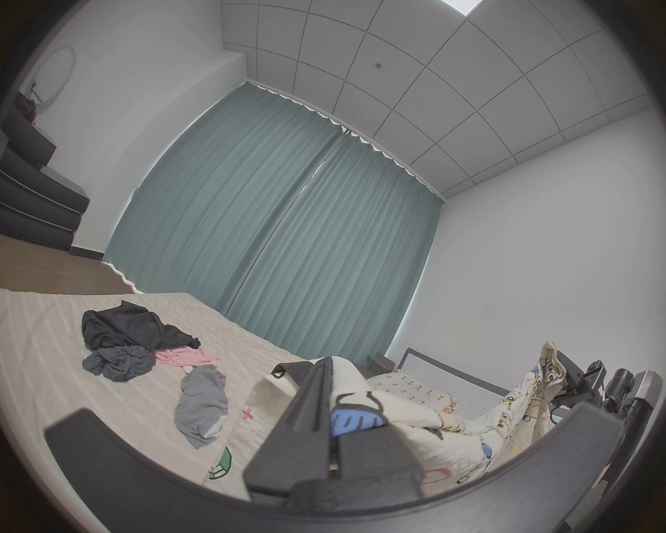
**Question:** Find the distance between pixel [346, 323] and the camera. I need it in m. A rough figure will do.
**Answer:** 1.77

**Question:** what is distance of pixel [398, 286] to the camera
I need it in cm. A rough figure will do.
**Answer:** 196

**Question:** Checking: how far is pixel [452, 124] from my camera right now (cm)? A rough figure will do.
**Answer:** 127

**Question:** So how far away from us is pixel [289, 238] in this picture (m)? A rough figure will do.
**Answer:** 1.68

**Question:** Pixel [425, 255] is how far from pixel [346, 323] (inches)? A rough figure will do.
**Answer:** 50

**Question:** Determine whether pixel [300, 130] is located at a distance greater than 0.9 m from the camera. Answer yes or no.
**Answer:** yes

